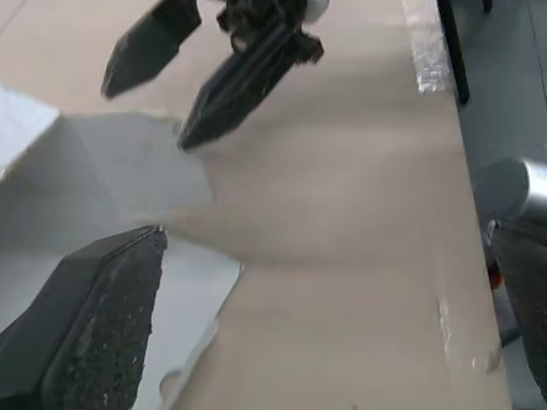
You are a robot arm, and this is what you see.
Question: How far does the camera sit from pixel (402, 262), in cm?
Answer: 26.5

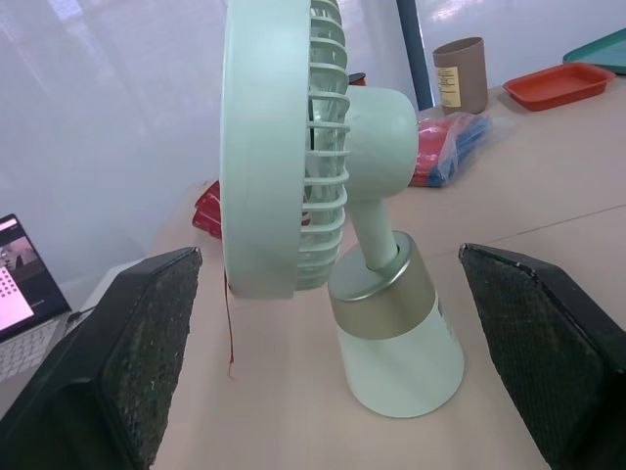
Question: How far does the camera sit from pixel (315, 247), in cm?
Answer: 12.1

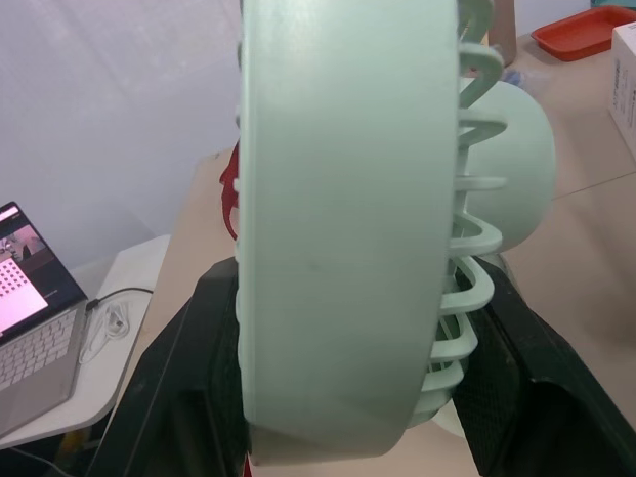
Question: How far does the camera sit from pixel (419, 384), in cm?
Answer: 6.0

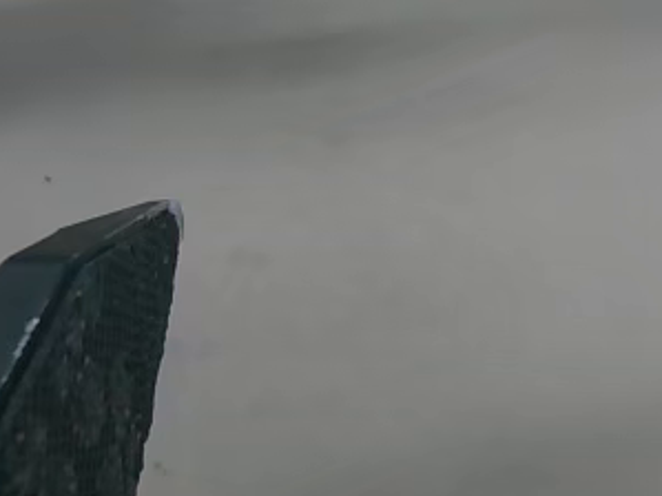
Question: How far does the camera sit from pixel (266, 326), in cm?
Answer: 26.1

